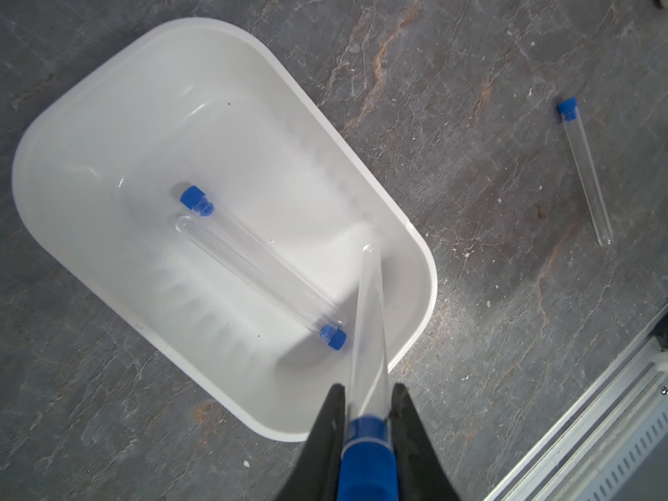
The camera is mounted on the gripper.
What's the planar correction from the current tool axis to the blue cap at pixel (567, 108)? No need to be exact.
right by 21 centimeters / up by 7 centimeters
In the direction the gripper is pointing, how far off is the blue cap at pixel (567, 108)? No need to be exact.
approx. 26 centimeters
